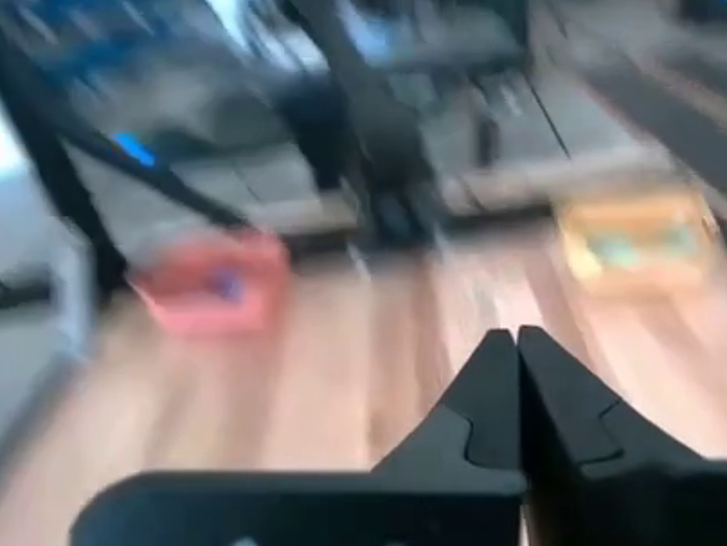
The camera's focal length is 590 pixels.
**Question:** Of the two, the yellow-orange tray at (637, 215) and pixel (708, 424), which one is farther back?
**Answer:** The yellow-orange tray at (637, 215) is deeper.

**Question:** Is pixel (319, 155) or pixel (385, 141) the nearer one?
**Answer:** That would be pixel (385, 141).

**Question:** Work out how far pixel (452, 364) is from the camera's viewpoint. Give it in cm.
**Answer:** Roughly 55.3 cm from the viewpoint.

**Question:** Taking depth into account, what's the distance between the yellow-orange tray at (637, 215) and pixel (708, 424)? Give it in cm.
**Answer:** Approximately 27.4 cm.

**Question:** Tell me the distance from the viewpoint to pixel (92, 218). Give it in cm.
**Answer:** Looks like 72.7 cm.

**Question:** Can you tell how far pixel (652, 263) is from the camera? Give it in cm.
**Answer:** 56.7 cm or so.

**Question:** Distance, pixel (652, 263) to pixel (319, 155)? Give it in cm.
**Answer:** Looks like 68.4 cm.

